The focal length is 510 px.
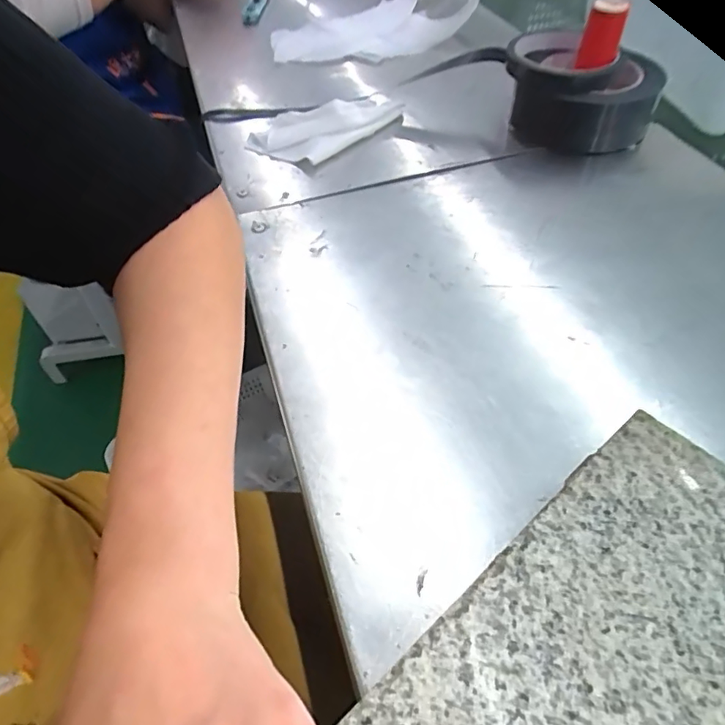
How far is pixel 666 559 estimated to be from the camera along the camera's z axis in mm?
214

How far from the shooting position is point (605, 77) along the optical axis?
429 millimetres

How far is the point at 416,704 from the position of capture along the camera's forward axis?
0.611ft

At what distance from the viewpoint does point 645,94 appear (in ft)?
1.413

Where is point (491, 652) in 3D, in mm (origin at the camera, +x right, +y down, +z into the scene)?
(49, 111, 195)

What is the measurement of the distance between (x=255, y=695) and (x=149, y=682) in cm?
3.0

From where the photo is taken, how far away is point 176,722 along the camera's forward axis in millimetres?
138

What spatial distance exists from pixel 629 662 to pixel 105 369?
1.265 m

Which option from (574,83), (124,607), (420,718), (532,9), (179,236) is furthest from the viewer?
(532,9)

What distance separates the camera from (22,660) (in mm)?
231

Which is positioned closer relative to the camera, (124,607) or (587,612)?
(124,607)

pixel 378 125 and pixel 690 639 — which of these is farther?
pixel 378 125

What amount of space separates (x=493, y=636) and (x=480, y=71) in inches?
19.33

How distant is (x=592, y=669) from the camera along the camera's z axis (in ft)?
0.625

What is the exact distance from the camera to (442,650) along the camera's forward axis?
7.74 inches

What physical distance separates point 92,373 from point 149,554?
1.203 meters

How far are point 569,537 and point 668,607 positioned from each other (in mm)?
43

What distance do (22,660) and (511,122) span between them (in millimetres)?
540

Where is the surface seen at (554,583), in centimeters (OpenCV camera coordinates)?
(7.8, 9.0, 21.0)

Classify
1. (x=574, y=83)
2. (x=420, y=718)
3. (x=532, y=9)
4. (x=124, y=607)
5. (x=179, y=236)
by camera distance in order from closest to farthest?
(x=124, y=607) < (x=420, y=718) < (x=179, y=236) < (x=574, y=83) < (x=532, y=9)

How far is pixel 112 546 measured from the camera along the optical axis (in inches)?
6.99

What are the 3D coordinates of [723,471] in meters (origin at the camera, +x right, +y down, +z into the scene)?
(0.167, 0.050, 0.237)

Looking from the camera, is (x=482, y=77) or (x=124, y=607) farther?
(x=482, y=77)
